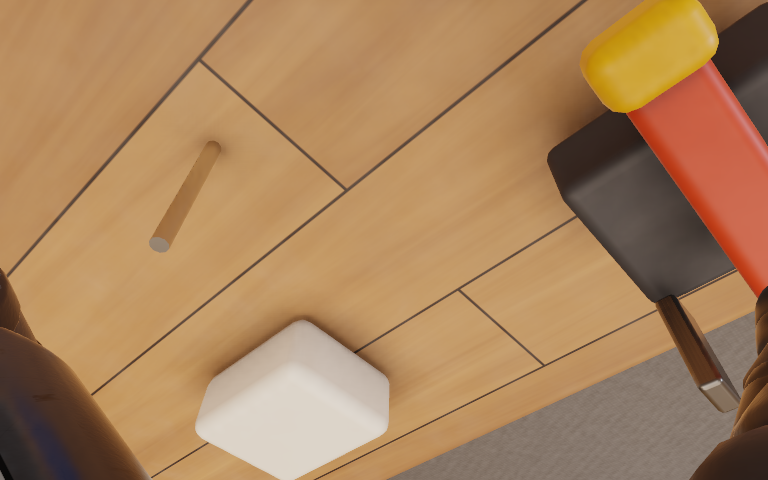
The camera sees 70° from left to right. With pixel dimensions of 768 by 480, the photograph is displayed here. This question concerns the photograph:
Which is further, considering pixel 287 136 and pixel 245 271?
pixel 245 271

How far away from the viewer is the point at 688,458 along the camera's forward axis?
6.408 feet

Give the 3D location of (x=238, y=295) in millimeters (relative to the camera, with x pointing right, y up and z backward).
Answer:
(-114, -43, -429)

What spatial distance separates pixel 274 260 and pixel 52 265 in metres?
0.170

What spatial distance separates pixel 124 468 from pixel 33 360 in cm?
2.5

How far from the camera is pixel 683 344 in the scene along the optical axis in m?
0.277

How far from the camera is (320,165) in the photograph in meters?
0.355

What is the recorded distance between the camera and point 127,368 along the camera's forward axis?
0.488 meters

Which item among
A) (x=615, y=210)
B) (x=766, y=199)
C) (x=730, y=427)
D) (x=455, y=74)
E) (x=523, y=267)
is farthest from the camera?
(x=730, y=427)

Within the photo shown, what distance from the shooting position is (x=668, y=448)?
1918 millimetres

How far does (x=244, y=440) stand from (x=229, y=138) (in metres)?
0.249

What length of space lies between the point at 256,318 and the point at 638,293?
11.78 inches

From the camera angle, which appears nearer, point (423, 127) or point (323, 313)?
point (423, 127)

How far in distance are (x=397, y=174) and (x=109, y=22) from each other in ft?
0.612

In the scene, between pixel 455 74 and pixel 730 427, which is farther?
pixel 730 427

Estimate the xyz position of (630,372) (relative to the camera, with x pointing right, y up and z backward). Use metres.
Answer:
(0.752, -0.404, -1.672)

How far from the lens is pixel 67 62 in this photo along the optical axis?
0.317m

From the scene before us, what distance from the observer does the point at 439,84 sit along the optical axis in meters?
0.320

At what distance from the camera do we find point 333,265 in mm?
408

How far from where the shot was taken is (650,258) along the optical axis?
11.82 inches

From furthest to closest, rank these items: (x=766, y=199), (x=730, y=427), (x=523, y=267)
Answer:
(x=730, y=427) > (x=523, y=267) > (x=766, y=199)

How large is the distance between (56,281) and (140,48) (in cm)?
21.4

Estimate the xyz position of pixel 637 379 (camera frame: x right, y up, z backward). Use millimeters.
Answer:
(782, -430, -1692)
